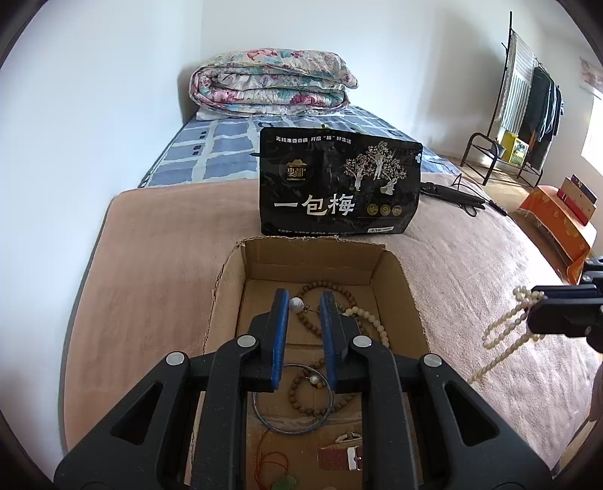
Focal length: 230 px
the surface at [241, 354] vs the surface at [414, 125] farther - The surface at [414, 125]
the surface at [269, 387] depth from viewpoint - 0.066 m
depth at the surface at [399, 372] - 0.065 m
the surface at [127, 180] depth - 0.401 m
